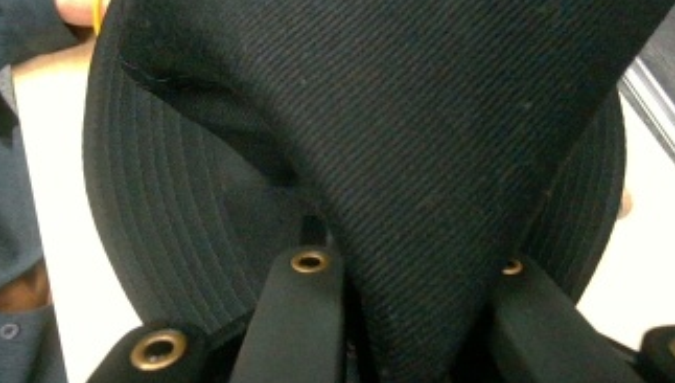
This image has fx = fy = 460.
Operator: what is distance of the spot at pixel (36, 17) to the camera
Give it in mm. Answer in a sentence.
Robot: The depth is 423 millimeters.
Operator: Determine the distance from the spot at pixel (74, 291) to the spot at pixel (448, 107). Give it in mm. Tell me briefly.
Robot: Somewhere around 428 millimeters.
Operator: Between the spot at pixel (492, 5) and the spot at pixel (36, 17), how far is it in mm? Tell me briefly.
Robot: Roughly 497 millimeters in a straight line.
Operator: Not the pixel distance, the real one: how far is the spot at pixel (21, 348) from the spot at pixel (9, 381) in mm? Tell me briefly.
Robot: Approximately 28 millimeters.
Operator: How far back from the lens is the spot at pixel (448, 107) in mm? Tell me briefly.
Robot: 63 millimeters or so.
